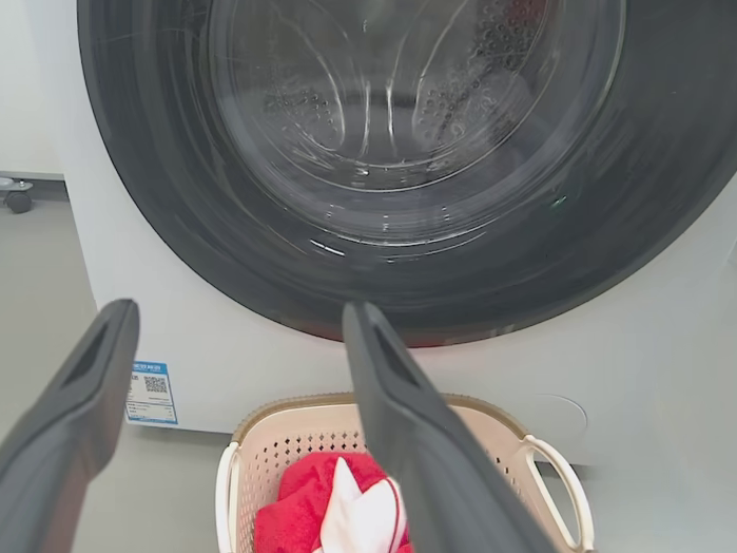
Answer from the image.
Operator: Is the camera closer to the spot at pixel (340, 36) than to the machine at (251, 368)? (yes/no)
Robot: yes
